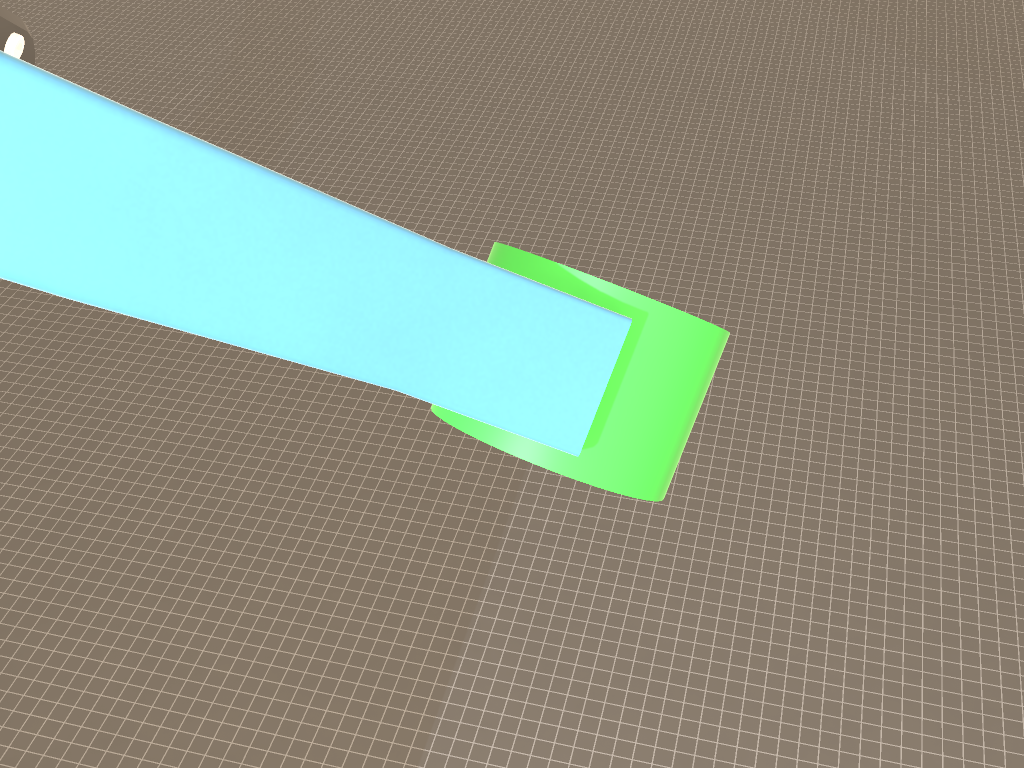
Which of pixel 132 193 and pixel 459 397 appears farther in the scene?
pixel 459 397

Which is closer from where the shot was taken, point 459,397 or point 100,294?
point 100,294

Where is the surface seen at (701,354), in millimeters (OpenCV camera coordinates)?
(30, -5, 194)

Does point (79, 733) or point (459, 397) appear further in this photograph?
point (79, 733)

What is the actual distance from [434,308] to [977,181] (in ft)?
6.680

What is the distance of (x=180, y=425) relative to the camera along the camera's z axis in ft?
5.223

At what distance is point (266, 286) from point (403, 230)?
2.1 cm

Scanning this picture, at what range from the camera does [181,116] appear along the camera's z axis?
2.252 metres

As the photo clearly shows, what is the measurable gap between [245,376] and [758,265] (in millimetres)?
779

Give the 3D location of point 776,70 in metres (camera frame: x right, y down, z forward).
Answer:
(0.511, -0.605, 2.355)

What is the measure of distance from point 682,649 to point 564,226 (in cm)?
84.1

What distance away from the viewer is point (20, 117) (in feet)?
0.488

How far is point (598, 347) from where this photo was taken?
0.181m

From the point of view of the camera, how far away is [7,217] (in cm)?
15.0

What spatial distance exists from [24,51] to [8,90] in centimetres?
7.7

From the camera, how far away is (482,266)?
0.579 feet

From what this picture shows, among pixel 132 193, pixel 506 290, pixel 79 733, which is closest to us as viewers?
pixel 132 193

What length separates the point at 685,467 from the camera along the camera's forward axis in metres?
1.515

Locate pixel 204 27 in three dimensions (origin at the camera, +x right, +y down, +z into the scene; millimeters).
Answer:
(-644, -747, 2556)

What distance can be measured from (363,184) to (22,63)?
76.27 inches

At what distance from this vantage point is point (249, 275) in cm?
16.3

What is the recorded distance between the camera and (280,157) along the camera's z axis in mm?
2129

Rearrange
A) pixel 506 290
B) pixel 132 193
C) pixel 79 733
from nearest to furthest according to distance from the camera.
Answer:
pixel 132 193 < pixel 506 290 < pixel 79 733
